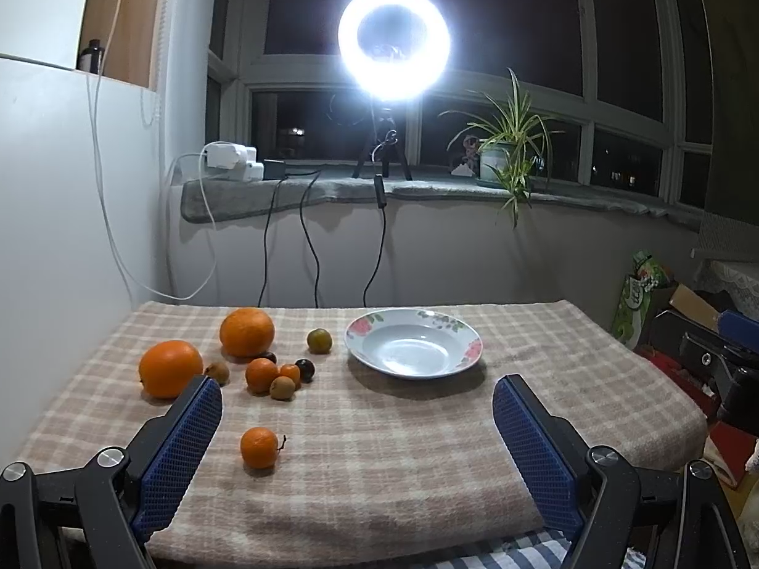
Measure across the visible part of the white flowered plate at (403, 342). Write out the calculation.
Real size ≈ 17.6 cm
Edges: (345, 343), (482, 343)
Apparent size = 482 - 345 = 137 px
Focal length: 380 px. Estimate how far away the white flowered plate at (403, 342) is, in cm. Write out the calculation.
Distance = focal length × real size / apparent size = 380 × 17.6 / 137 = 48.8 cm
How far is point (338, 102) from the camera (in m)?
1.429
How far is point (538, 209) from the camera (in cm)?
80.2
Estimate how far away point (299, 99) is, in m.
1.412
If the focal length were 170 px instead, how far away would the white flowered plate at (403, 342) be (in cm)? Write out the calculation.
Distance = focal length × real size / apparent size = 170 × 17.6 / 137 = 21.8 cm
